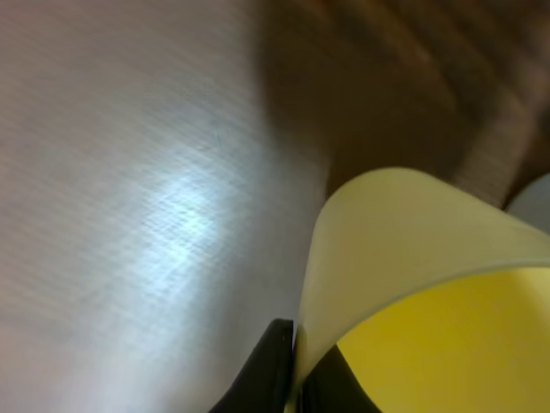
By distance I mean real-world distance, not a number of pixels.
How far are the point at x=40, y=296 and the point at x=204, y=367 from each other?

9.0 cm

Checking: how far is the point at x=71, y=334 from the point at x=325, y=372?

17.4 cm

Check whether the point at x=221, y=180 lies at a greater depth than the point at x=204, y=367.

no

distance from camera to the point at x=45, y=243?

17.4 cm

